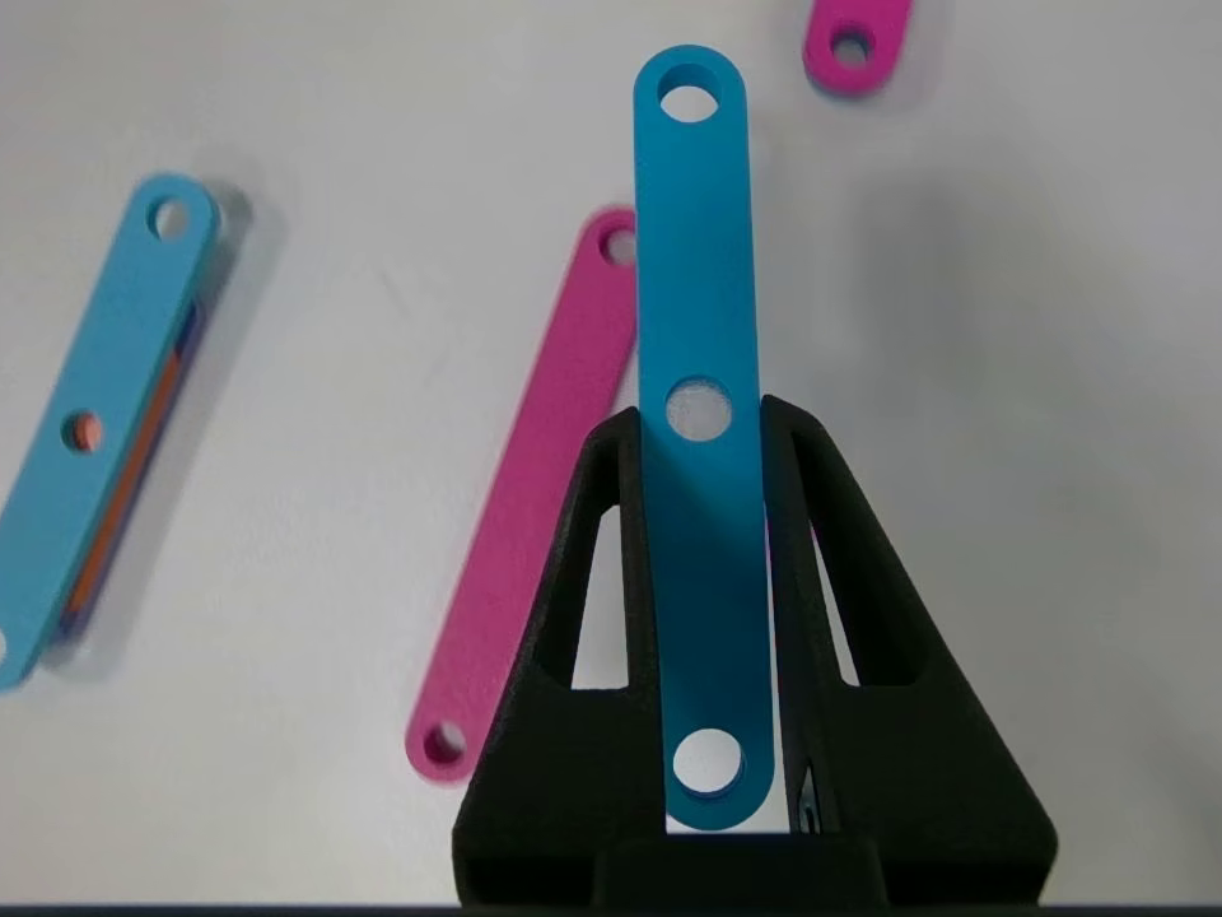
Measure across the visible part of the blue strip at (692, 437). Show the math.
True size ≈ 1.7 cm
Edge pixels: (644, 439), (759, 435)
Size in pixels = √((759 − 644)² + (439 − 435)²) = 115 px
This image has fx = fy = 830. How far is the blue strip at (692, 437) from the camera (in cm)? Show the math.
Distance = focal length × true size / size in pixels = 830 × 1.7 / 115 = 12.3 cm
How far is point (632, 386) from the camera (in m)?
0.181
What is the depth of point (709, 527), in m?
0.122
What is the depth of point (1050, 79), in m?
0.179
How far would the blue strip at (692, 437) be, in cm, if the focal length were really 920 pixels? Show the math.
Distance = focal length × true size / size in pixels = 920 × 1.7 / 115 = 13.6 cm
